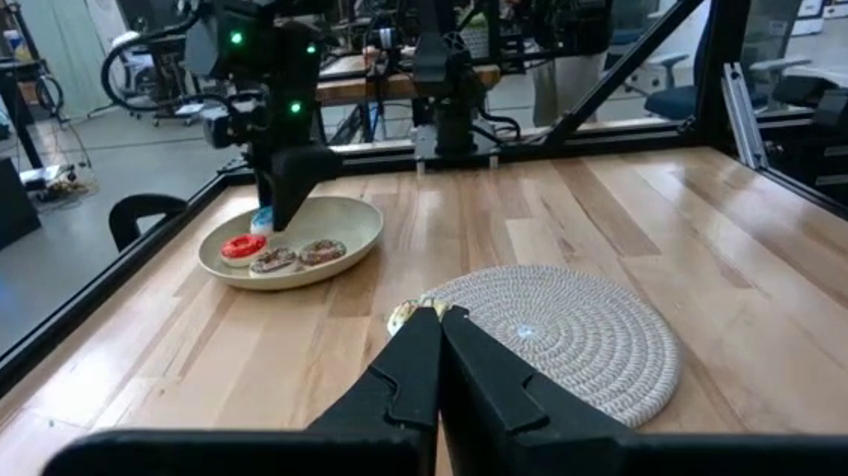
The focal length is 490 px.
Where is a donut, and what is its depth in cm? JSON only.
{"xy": [324, 250], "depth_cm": 51.0}
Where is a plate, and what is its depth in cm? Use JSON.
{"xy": [338, 217], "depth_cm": 59.9}
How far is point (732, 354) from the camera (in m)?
0.337
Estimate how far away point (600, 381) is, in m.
0.325
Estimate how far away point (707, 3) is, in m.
0.682
